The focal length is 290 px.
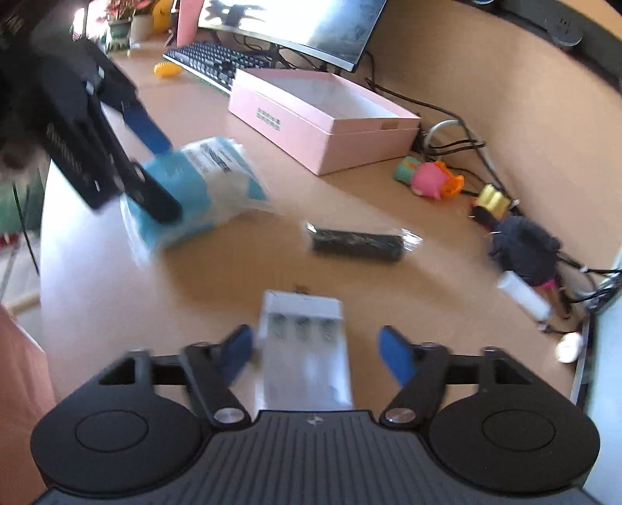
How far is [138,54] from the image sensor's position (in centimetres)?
58.5

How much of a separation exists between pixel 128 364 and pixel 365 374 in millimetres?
140

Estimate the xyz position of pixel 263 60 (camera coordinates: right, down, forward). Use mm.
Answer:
(-108, -414, 479)

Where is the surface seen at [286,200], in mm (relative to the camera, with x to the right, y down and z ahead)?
(-28, -59, 263)

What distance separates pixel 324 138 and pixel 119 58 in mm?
824

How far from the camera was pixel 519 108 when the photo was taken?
0.318 m

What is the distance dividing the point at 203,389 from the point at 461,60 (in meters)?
0.551

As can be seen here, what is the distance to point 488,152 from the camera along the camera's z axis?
0.389 metres

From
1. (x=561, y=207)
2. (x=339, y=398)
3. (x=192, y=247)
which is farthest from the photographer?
(x=561, y=207)

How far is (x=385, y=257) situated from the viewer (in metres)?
0.234

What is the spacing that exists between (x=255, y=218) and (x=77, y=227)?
159 millimetres

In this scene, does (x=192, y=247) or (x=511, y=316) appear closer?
(x=192, y=247)

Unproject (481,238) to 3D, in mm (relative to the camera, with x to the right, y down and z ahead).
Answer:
(208, -32, 322)

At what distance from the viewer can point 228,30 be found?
1.925 feet

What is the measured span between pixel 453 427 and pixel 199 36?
1038mm

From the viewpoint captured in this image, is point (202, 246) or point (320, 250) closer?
point (202, 246)

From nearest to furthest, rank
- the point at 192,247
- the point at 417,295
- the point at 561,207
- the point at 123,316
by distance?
the point at 123,316, the point at 192,247, the point at 417,295, the point at 561,207

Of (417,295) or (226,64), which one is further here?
(226,64)

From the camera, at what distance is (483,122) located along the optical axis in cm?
37.7

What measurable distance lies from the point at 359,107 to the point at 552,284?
0.404m

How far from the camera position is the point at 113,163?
11.1cm

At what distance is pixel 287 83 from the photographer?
39.8 cm

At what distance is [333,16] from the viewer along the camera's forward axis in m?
0.371
